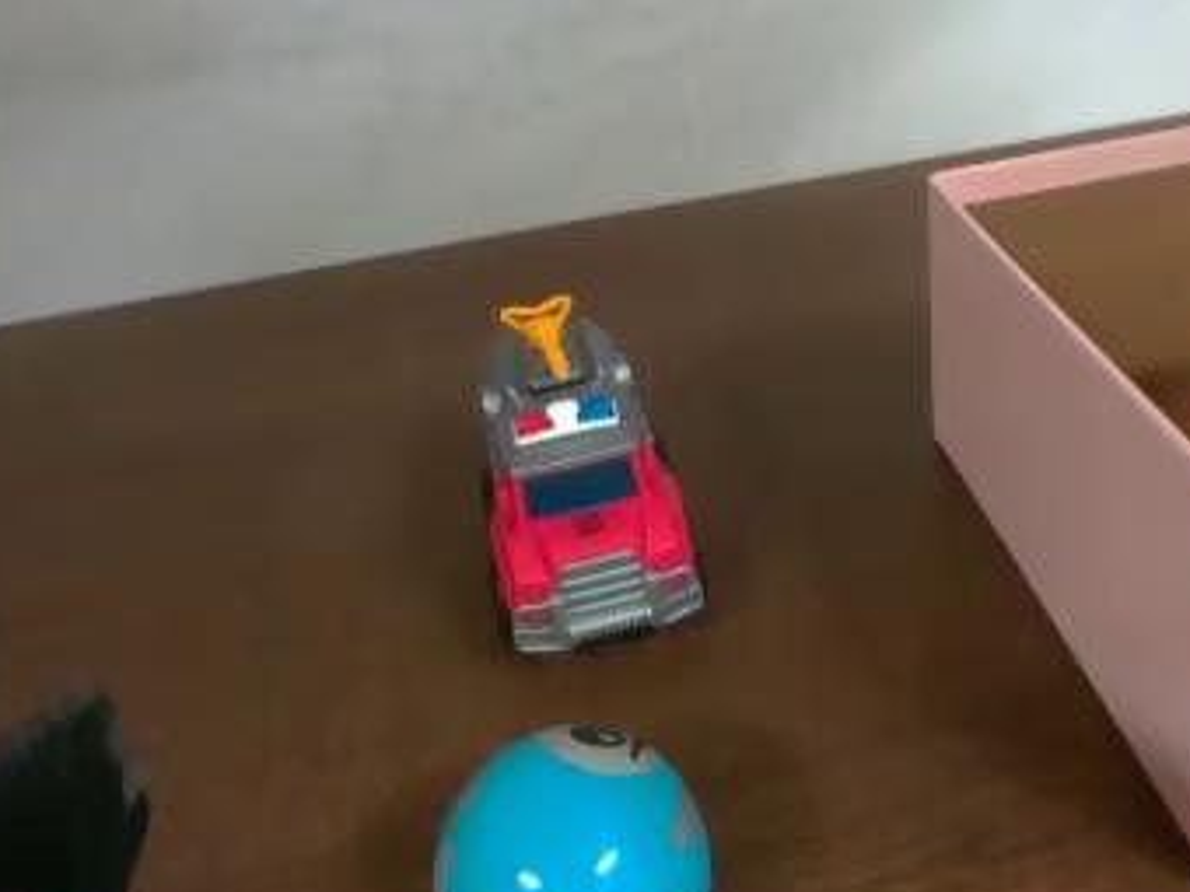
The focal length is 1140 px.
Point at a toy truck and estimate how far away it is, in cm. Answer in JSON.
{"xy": [600, 575], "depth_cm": 32.7}
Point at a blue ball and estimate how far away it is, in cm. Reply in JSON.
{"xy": [579, 855], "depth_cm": 22.6}
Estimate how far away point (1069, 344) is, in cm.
28.2
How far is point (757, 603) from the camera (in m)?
0.357
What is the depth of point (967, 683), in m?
0.319
